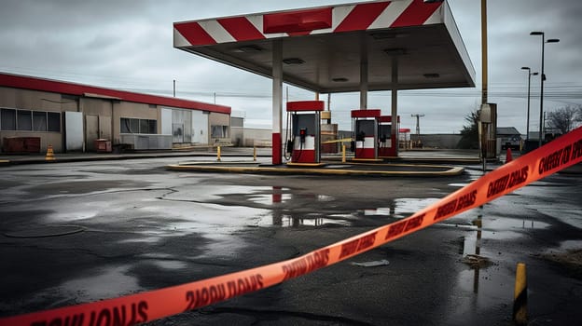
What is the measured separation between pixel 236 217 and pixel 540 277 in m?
4.46

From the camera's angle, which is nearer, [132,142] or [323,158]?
[323,158]

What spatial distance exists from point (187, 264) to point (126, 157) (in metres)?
26.1

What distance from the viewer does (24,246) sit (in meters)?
5.41

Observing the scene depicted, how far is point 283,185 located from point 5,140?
87.2ft

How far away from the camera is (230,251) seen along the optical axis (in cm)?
516

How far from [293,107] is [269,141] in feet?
163

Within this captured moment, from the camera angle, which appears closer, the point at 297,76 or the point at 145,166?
the point at 145,166

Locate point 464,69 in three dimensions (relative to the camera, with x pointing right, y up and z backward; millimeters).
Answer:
(8746, 4713, -22812)

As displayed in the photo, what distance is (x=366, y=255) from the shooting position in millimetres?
5012

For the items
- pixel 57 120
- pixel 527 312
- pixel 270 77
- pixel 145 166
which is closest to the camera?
pixel 527 312

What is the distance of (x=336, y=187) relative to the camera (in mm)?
11930

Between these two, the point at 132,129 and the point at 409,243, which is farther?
the point at 132,129

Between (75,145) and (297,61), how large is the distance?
22.9 metres

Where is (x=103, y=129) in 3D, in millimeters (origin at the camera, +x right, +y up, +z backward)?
(-15831, 2789, -38219)

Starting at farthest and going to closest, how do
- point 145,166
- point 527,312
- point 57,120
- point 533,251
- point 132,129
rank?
point 132,129, point 57,120, point 145,166, point 533,251, point 527,312

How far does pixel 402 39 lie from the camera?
16812mm

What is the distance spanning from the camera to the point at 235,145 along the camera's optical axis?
61.4 meters

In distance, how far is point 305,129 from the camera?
17984mm

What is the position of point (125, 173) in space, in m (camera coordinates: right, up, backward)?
(-6.05, -0.39, -16.59)

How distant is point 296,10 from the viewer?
15336 mm

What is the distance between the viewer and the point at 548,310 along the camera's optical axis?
345cm

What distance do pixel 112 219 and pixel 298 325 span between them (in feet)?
16.3
